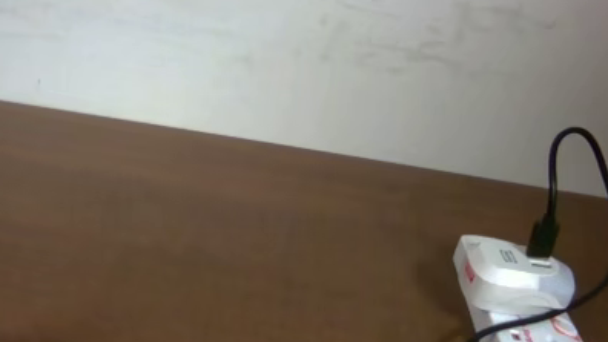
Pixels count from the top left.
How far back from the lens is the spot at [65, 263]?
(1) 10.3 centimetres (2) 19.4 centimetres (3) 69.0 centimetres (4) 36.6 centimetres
(4)
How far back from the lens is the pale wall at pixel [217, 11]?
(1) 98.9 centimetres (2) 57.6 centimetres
(2)
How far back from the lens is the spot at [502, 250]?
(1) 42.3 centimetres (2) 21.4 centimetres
(1)
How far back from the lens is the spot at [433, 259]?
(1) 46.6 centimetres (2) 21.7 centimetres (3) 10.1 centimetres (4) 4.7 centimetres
(1)
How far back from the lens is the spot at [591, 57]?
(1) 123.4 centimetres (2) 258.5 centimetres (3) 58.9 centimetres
(3)
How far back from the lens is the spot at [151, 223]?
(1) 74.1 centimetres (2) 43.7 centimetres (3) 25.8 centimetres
(2)
